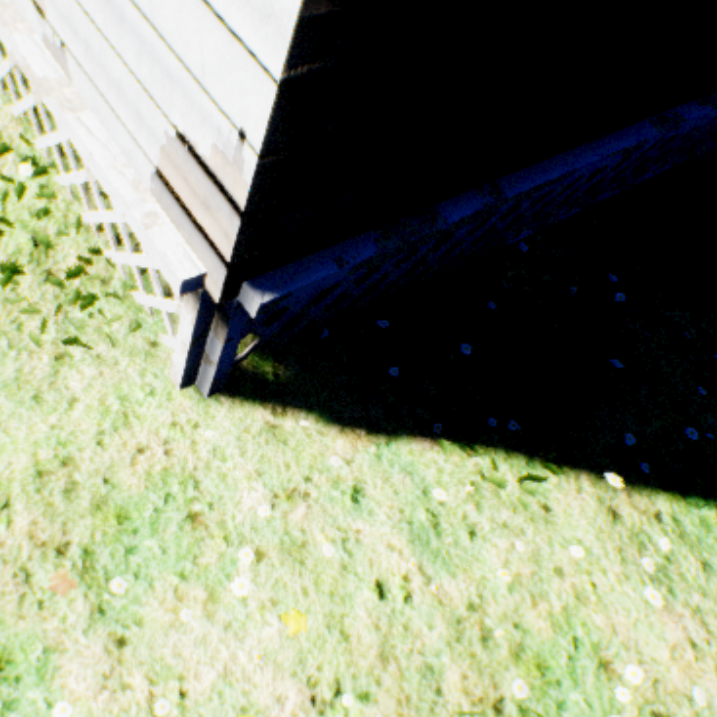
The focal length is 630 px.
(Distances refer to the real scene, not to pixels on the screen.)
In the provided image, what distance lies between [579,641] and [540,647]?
0.20m

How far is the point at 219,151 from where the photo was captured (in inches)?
75.1

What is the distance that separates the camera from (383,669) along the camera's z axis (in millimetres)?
2568

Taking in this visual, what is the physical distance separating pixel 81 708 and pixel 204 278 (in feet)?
5.44

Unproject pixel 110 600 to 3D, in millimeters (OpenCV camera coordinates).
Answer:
(-1017, 989, 2365)

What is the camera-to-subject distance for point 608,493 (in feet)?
11.7

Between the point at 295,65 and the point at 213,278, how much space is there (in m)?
0.89

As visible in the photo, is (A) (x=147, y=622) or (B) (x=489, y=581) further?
(B) (x=489, y=581)

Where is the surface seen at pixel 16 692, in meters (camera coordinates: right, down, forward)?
(-1.26, 1.23, 2.06)

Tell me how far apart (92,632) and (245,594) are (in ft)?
2.04

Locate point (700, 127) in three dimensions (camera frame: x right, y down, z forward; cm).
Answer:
(250, -172, 535)

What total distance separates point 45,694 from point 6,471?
0.95 m

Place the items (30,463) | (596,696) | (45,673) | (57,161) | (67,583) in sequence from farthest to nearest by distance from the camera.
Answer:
(57,161), (596,696), (30,463), (67,583), (45,673)

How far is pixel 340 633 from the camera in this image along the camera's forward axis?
101 inches

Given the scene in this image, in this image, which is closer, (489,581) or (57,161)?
(489,581)

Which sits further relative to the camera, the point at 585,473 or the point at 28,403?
the point at 585,473

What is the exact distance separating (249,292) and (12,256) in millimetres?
1626

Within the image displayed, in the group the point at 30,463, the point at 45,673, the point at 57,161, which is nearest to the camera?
the point at 45,673

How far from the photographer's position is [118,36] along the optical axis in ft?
6.86

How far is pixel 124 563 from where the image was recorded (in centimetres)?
247

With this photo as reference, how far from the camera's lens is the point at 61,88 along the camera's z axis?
2.51 metres

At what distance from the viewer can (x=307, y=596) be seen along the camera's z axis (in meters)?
2.61

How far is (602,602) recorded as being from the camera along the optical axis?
3095 millimetres
